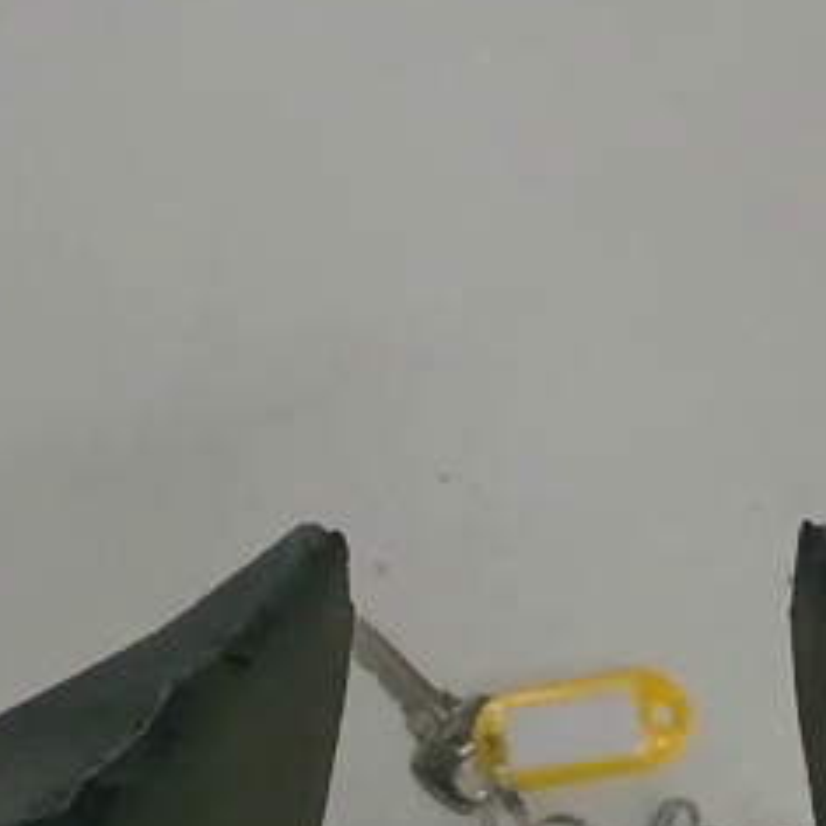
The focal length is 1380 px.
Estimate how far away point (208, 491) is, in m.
0.34
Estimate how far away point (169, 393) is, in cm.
34.9
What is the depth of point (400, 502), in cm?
33.4
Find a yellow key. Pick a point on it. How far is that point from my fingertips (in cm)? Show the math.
Where the fingertips would meet: at (576, 551), depth ≈ 14.9 cm
Yellow key: at (610, 722), depth ≈ 30.9 cm
Forward = object depth - fingertip depth = 30.9 - 14.9 = 16.0 cm
Right of the fingertips ≈ 0.8 cm
Down from the fingertips ≈ 5.8 cm
Straight-line distance = √(forward² + right² + down²) = √(16.0² + 0.8² + 5.8²) = 17.0 cm
